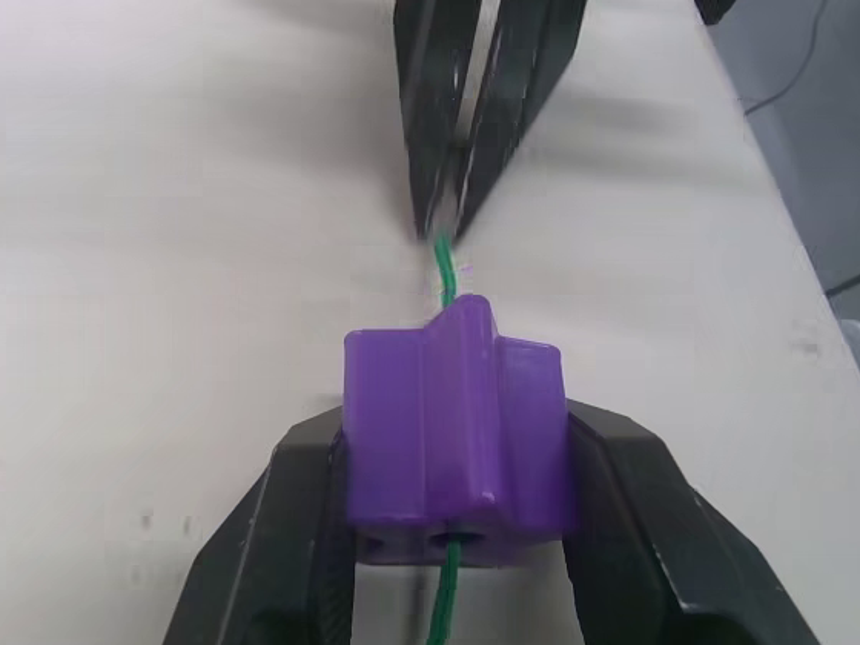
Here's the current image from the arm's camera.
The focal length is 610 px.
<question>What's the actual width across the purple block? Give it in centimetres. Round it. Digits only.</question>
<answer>3</answer>
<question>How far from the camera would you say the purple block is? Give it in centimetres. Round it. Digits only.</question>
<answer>8</answer>
